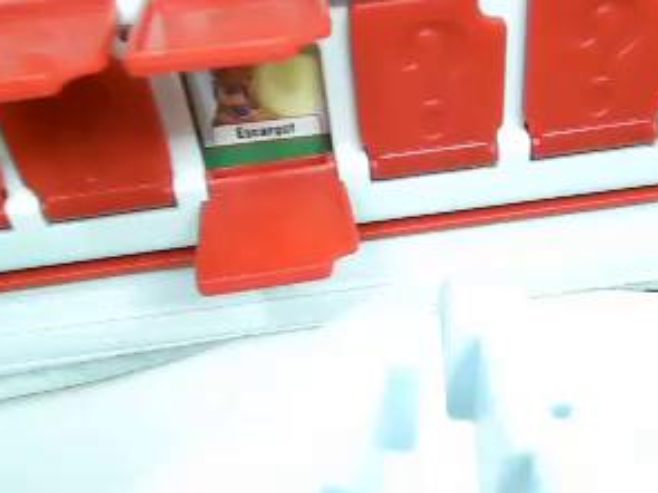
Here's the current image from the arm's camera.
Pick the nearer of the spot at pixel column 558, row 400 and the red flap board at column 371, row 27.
the spot at pixel column 558, row 400
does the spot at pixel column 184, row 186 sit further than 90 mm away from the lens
yes
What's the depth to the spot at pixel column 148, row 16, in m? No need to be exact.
roughly 0.11 m
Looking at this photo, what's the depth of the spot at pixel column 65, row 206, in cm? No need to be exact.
roughly 15 cm
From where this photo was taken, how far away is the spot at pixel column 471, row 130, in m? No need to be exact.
roughly 0.15 m
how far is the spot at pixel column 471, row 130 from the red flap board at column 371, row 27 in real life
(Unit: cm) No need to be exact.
roughly 3 cm
